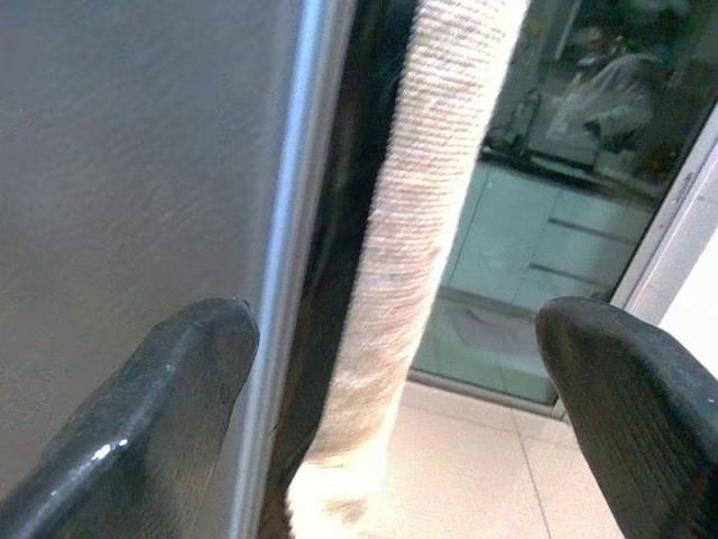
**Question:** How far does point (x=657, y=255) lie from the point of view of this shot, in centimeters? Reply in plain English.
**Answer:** In this image, the depth of point (x=657, y=255) is roughly 130.3 centimeters.

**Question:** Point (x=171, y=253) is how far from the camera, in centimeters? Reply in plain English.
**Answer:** The distance from the camera to point (x=171, y=253) is 11.0 centimeters.

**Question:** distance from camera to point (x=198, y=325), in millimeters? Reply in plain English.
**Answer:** The camera sees point (x=198, y=325) at a depth of 78 millimeters.

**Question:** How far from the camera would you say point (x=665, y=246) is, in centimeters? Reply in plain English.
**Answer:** From the viewpoint of this photo, point (x=665, y=246) is 128.4 centimeters away.

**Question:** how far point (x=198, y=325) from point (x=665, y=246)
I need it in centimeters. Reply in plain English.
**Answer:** The Euclidean distance from point (x=198, y=325) to point (x=665, y=246) measures 150.2 centimeters.

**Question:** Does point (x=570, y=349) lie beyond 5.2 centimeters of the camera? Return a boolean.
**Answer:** True

